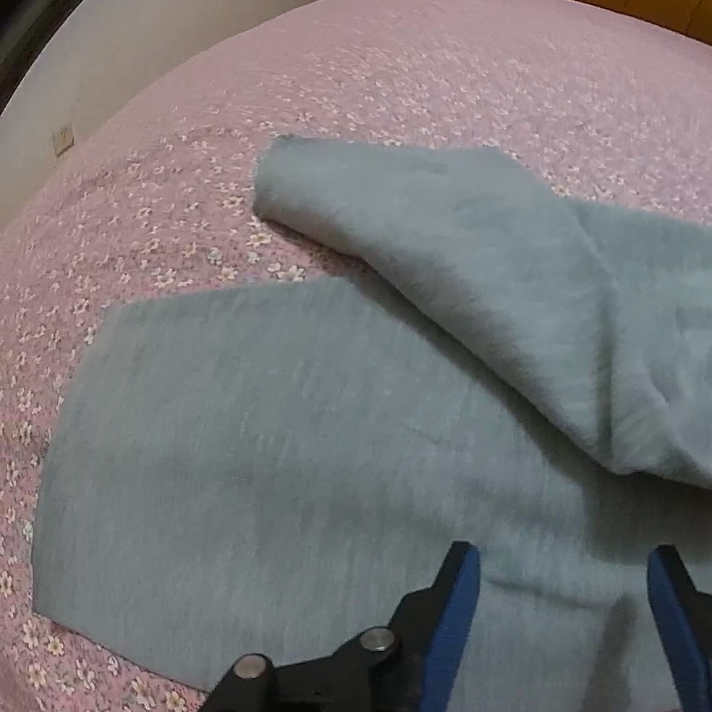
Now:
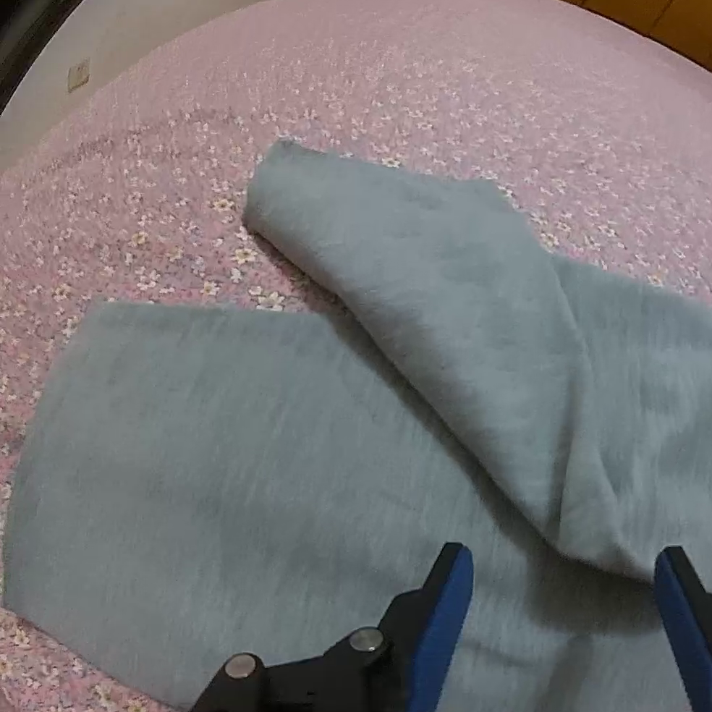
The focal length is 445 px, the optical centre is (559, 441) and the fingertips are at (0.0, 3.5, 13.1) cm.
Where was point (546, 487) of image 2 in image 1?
[592, 409]
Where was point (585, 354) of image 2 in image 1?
[614, 279]
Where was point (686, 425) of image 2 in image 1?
out of view
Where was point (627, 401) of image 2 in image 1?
[663, 320]
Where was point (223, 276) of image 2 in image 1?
[240, 260]
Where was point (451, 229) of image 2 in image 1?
[460, 186]
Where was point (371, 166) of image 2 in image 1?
[373, 147]
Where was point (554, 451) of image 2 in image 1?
[595, 373]
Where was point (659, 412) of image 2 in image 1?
[698, 328]
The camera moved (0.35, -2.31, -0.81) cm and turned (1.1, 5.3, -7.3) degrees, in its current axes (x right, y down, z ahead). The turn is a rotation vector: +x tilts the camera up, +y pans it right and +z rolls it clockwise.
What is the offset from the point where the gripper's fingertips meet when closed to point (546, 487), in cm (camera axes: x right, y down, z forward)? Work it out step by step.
In image 1: (592, 409)
Lens distortion: small
With the camera's turn undone = (592, 409) rotated by (-1.1, -5.3, 7.3) degrees = (554, 419)
Disparity in y = 419 − 487 = -68 px
Pixels from centre = 419 − 441 = -22 px
Depth = (focal length × move down − pixels from centre × move ahead) / disparity = (445 × (-2.31) − (-22) × (-0.81)) / (-68) = (-1027.95 − 17.82) / (-68) = -1045.77 / (-68) = 15.4 cm
Right of the camera = (x − centre x) × depth / focal length = (546 − 559) × 15.4 / 445 = -0.4 cm
Down from the camera = (y − centre y) × depth / focal length = (487 − 441) × 15.4 / 445 = 1.6 cm
From the fingertips = (right, down, depth) − fingertips = (-0.4, 1.6, 15.4) − (0.0, 3.5, 13.1) = (-0.4, -1.9, 2.3) cm
Between the fingers? no
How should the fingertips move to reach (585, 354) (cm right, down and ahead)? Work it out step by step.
In image 1: (614, 279)
Lens distortion: too large to triangulate
Depth ≈ 18.7 cm
Right of the camera = (x − centre x) × depth / focal length = (585 − 559) × 18.7 / 445 = 1.1 cm
Down from the camera = (y − centre y) × depth / focal length = (354 − 441) × 18.7 / 445 = -3.7 cm
From the fingertips = (right, down, depth) − fingertips = (1.1, -3.7, 18.7) − (0.0, 3.5, 13.1) = (1.1, -7.2, 5.6) cm
Between the fingers? no
